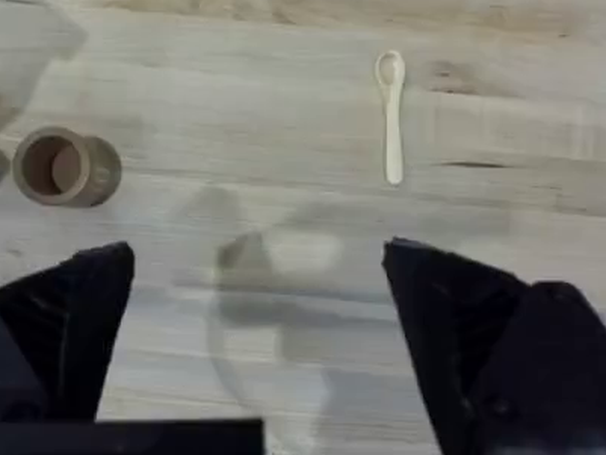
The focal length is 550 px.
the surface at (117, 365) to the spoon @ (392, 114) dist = 12.2 inches
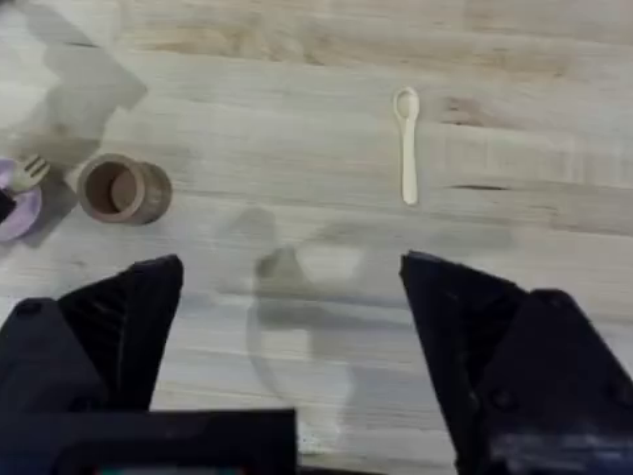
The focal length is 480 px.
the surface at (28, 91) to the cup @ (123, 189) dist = 5.5 inches
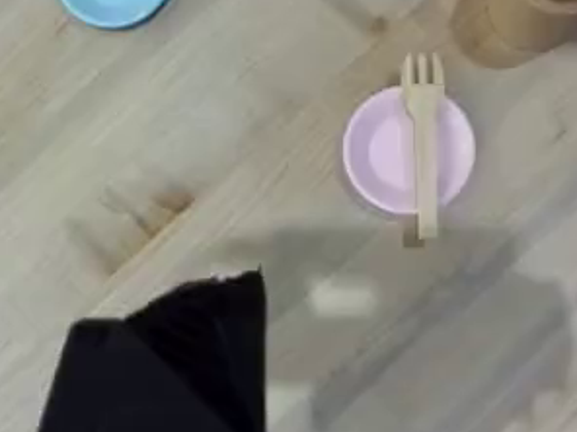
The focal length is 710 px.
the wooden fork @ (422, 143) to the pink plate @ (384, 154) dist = 0.9 inches
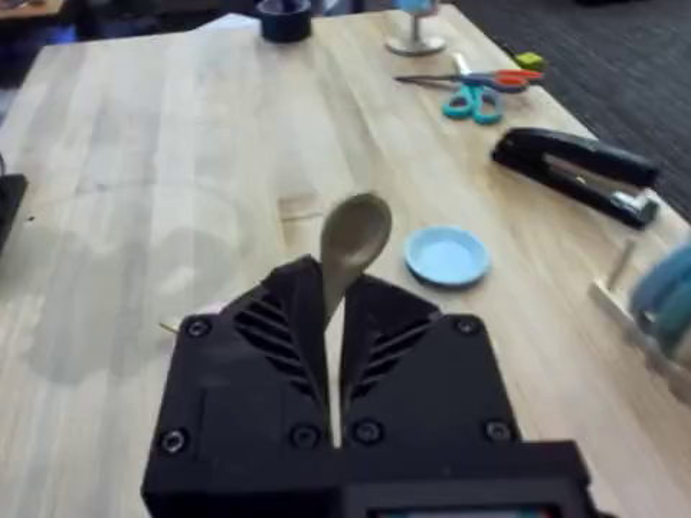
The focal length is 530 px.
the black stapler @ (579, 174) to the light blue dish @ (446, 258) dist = 7.3 inches
